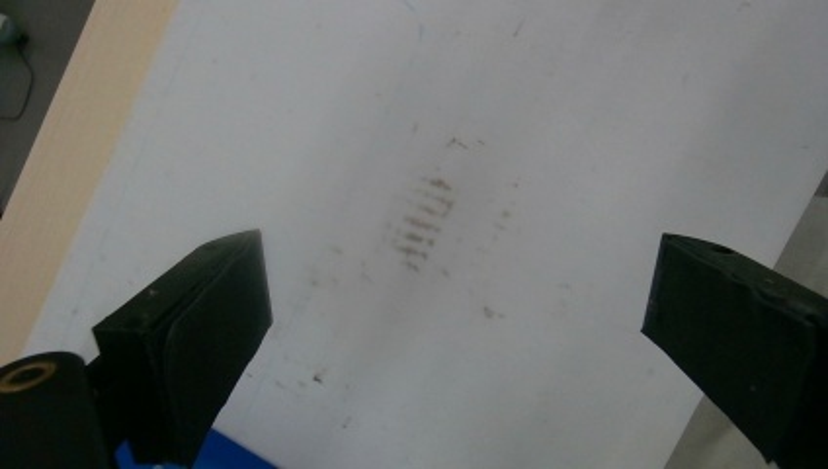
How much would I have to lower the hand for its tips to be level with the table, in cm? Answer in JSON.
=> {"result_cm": 21.0}
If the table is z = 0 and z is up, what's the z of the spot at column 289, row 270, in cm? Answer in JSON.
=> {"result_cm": 0.0}
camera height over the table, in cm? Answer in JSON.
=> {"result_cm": 32.4}
